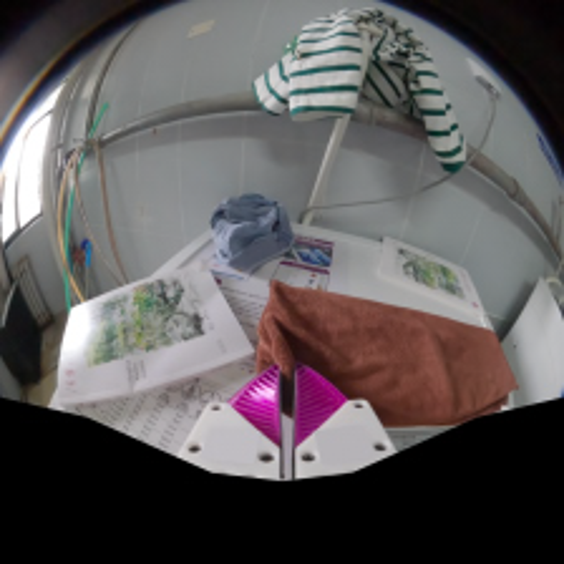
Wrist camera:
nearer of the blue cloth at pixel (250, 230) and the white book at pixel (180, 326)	the white book
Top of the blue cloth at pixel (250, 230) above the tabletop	0.06 m
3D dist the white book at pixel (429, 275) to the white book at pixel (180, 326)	0.41 m
